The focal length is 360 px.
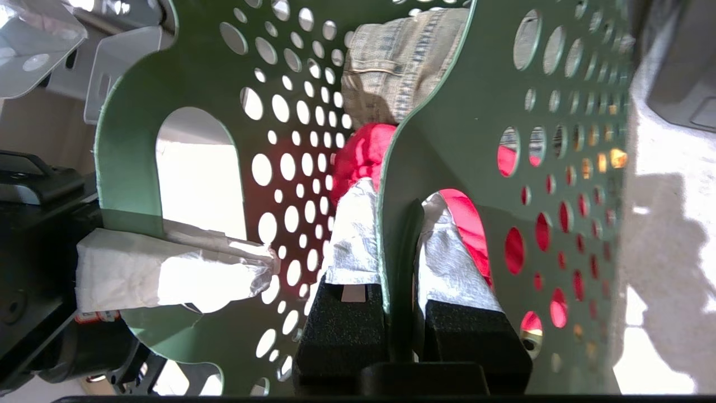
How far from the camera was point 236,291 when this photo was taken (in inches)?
6.03

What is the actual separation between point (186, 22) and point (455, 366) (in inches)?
7.41

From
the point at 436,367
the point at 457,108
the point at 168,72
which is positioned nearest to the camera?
the point at 436,367

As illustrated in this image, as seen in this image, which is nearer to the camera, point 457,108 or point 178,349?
point 457,108

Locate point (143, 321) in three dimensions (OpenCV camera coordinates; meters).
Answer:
(-0.096, 0.052, 0.158)

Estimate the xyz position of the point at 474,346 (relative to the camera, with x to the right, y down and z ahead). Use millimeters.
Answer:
(23, 28, 72)

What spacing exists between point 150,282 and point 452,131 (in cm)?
12.8

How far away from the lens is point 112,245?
0.145 metres

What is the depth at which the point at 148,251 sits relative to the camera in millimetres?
142

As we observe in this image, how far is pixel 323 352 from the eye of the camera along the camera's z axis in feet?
0.234

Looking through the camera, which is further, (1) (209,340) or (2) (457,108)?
(1) (209,340)

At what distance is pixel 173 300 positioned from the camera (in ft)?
0.476

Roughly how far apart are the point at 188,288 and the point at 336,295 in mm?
91

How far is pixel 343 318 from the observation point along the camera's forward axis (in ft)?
0.254

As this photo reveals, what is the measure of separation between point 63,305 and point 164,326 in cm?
3.9

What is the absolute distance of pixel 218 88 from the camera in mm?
191

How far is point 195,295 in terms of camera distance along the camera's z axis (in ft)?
0.483

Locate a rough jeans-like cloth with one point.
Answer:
(392, 68)
